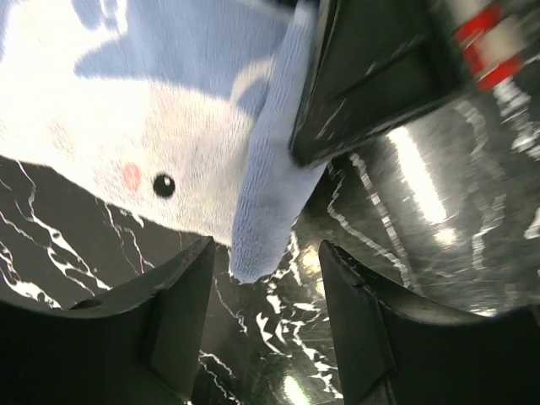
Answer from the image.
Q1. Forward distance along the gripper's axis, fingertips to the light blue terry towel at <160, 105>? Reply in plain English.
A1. Roughly 3.1in.

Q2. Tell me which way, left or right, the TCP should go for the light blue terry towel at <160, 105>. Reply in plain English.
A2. Left, as far as I can tell.

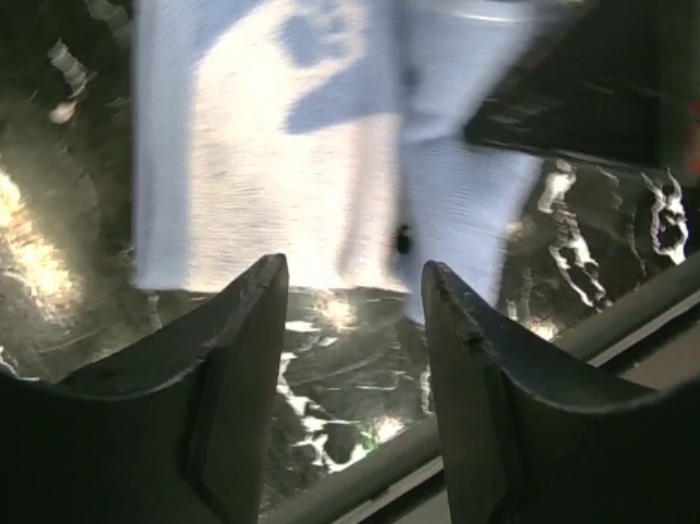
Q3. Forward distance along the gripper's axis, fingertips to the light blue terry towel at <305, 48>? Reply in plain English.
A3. Roughly 4.1in.

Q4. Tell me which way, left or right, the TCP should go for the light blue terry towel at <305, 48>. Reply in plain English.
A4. Left, as far as I can tell.

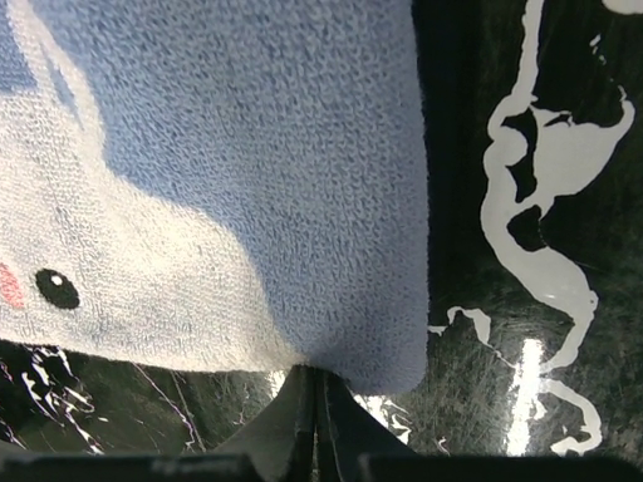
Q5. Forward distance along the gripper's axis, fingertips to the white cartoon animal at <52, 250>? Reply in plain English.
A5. Roughly 0.7in.

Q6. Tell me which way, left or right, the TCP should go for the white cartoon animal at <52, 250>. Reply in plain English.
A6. Left, as far as I can tell.

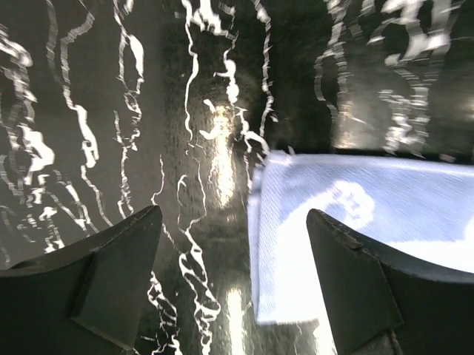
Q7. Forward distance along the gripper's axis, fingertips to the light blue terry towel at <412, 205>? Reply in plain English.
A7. Roughly 1.2in.

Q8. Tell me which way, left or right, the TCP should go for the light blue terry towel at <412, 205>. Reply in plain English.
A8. Right, as far as I can tell.

